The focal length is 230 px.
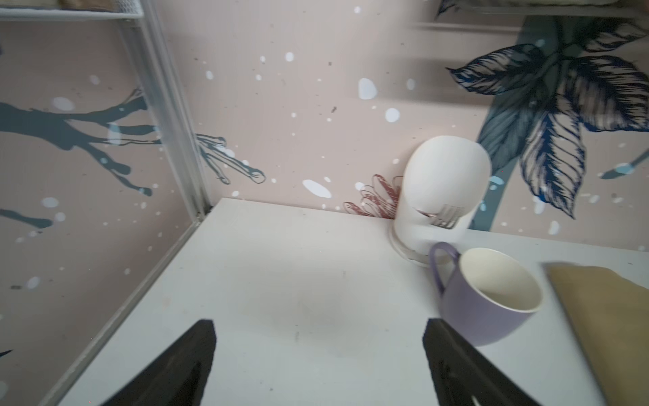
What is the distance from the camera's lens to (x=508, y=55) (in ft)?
1.10

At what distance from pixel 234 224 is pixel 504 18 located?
21.06 inches

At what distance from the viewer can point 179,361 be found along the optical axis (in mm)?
71

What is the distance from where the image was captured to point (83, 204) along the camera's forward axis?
1.012ft

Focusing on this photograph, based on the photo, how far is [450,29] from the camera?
1.071ft

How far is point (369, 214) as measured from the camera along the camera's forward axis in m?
0.50

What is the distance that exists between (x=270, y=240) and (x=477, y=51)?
0.44m

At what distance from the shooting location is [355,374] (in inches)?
10.73

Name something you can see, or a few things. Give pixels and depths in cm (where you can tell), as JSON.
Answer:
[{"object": "lilac mug", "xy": [492, 299]}, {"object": "fork", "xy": [446, 217], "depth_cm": 28.2}]

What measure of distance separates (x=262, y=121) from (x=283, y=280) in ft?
0.90

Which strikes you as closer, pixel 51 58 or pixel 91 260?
pixel 51 58

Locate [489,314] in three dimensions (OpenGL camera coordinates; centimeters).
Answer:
(18.1, -11.6, -24.3)

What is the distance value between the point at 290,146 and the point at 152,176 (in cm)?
25.5

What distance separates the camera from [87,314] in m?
0.33

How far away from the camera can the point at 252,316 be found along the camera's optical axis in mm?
323

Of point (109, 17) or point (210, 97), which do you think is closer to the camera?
point (109, 17)

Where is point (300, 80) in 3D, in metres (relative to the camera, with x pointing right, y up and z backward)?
(-0.036, 0.189, -0.387)

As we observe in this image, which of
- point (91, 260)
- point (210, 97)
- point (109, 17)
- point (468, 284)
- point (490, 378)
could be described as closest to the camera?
point (490, 378)
